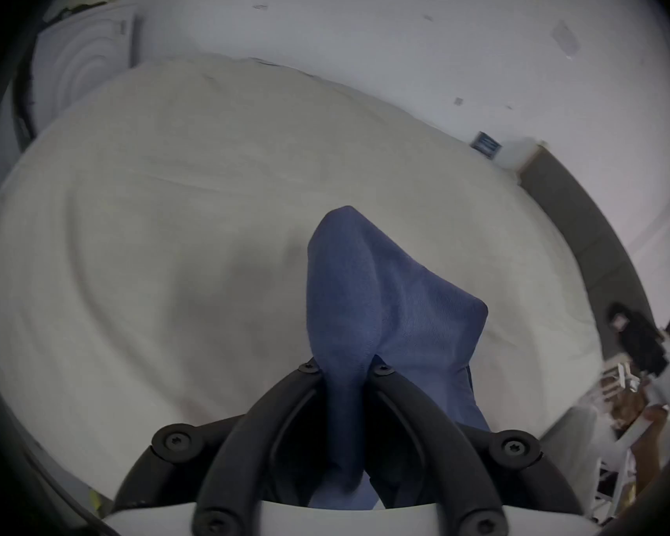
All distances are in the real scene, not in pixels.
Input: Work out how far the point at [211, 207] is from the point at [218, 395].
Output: about 19 cm
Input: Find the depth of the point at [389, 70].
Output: about 68 cm
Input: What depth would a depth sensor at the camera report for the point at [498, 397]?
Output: about 21 cm
